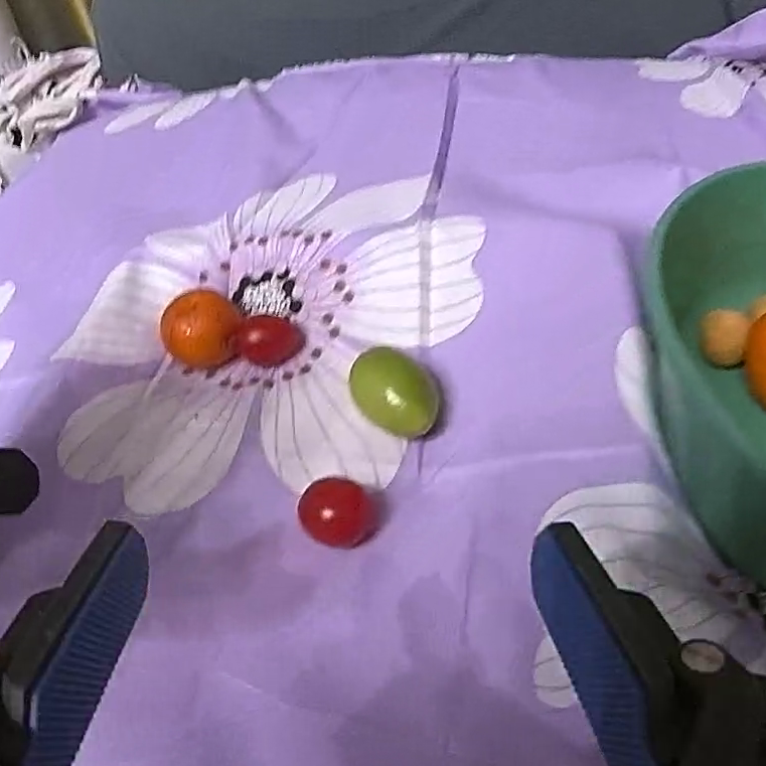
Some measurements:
**Please work out how wide the green fruit at (396, 396) is. I need it in m. Tell me briefly.**
I'd estimate 0.041 metres.

**What's the actual width across the shiny red fruit at (334, 509) (m)? Tell me briefly.**
Approximately 0.029 metres.

**Report the point-to-point distance between the green fruit at (396, 396) and the shiny red fruit at (334, 509). I need it in m. Tell me briefly.**
roughly 0.053 metres

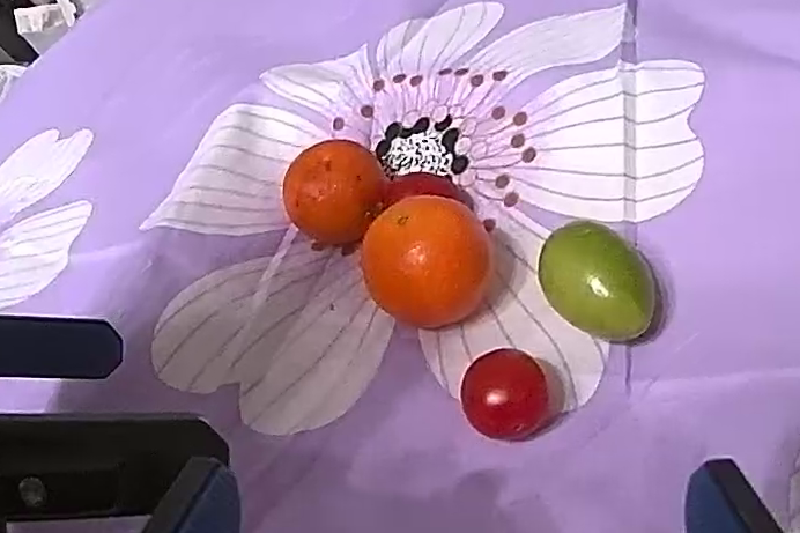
**Please work out how wide the orange at (424, 256) is. I need it in m. Tell me briefly.**
I'd estimate 0.044 metres.

**Report the point-to-point distance between the shiny red fruit at (502, 386) and the orange at (424, 256). I need it in m. Tell me briefly.**
roughly 0.051 metres

